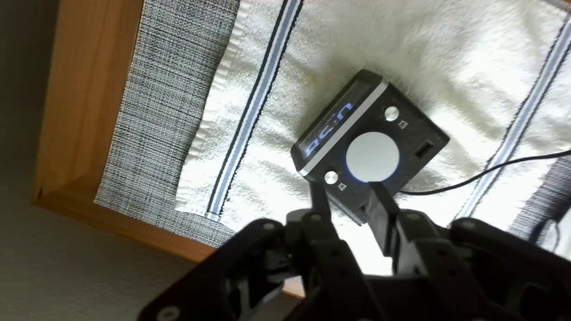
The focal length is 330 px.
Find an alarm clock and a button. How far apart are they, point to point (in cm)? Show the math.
Alarm clock: at (371, 141), depth ≈ 24.1 cm
Button: at (391, 112), depth ≈ 23.9 cm
Gap across the image ≈ 2.5 cm
Depth gap = 24.1 - 23.9 = 0.2 cm
Total distance = sqrt(gap across the image^2 + depth gap^2) = sqrt(2.5^2 + 0.2^2) = 2.5 cm
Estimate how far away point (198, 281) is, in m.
0.092
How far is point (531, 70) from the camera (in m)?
0.282
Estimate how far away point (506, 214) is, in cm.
31.6
